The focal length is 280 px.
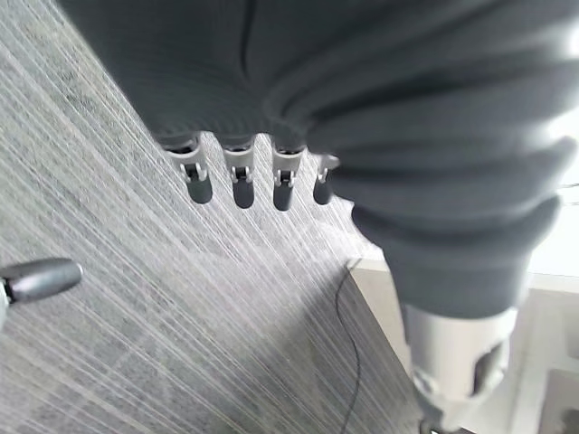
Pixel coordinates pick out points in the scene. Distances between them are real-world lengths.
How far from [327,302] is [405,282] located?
1011 millimetres

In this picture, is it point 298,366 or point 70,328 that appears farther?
point 298,366

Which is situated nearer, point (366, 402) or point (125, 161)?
point (125, 161)

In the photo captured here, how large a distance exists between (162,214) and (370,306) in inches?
35.90

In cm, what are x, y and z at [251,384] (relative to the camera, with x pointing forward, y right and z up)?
(87.7, -13.6, -46.9)

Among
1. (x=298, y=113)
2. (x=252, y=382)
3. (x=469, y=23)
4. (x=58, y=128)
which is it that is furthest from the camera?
(x=252, y=382)

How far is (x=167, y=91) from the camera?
7.5cm

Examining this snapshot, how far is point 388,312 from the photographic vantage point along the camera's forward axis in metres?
1.192

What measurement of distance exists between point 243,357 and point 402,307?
865 mm

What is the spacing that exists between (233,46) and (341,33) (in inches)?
0.94

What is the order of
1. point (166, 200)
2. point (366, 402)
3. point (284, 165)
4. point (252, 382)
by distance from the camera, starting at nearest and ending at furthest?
point (284, 165)
point (166, 200)
point (252, 382)
point (366, 402)

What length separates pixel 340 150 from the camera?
0.220 ft

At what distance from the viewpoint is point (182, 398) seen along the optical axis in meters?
0.748

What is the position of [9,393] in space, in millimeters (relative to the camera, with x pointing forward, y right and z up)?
(532, -548, -308)

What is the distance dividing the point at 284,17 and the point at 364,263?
1.105 m

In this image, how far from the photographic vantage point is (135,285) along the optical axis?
0.646 metres

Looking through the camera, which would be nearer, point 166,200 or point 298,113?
point 298,113

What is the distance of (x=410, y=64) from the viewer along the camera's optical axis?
0.158ft

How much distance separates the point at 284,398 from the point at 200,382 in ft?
1.103

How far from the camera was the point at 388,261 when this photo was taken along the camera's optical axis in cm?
7.6

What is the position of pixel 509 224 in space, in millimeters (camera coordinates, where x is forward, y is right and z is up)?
(55, 42, 2)

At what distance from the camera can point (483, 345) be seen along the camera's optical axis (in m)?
0.070

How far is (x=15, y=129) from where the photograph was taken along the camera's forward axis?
0.495 metres
